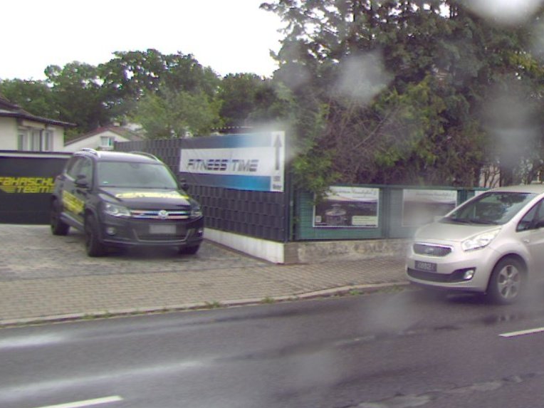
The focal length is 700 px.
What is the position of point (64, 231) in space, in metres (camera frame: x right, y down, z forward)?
(-3.81, 0.50, 14.13)

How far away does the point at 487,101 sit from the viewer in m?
15.7

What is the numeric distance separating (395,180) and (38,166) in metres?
13.4

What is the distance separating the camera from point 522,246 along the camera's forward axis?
925 cm

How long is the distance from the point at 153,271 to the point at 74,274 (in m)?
1.08

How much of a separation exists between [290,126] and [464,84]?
4266mm

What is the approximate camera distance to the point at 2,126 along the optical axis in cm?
3284

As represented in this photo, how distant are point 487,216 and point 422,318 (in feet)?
5.23

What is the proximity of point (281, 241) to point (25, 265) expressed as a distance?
3.87 m

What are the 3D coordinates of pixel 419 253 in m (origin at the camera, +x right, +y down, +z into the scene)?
(2.03, 0.65, 9.47)

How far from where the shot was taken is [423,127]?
14080mm

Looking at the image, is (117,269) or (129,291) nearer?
(129,291)

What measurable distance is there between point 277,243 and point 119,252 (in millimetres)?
2609

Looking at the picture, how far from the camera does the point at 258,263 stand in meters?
11.8

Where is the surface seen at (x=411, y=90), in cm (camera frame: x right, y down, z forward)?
(264, -208, 1304)

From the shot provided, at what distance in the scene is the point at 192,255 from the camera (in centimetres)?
1198

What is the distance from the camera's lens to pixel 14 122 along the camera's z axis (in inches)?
1322

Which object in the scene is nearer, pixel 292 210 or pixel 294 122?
pixel 292 210

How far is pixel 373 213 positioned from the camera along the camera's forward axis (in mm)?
13072

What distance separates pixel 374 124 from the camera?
13.1m

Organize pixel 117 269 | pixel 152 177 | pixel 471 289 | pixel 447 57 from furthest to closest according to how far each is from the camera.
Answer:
pixel 447 57 → pixel 152 177 → pixel 117 269 → pixel 471 289

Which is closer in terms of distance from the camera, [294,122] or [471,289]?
[471,289]

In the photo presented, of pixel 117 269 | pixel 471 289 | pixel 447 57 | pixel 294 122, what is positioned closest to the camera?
pixel 471 289
